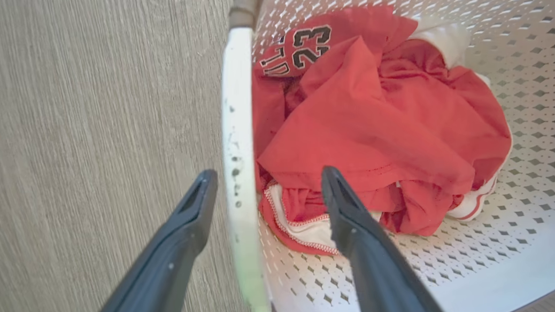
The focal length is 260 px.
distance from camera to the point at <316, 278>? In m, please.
0.198

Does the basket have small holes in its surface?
Yes, the basket's surface is covered with small holes.

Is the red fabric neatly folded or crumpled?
The red fabric is crumpled.

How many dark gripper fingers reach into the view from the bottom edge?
Two dark gripper fingers reach into the view.

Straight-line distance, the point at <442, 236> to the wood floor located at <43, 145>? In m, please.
0.366

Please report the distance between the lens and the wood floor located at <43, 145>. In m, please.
0.220

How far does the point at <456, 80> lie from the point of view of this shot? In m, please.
0.238

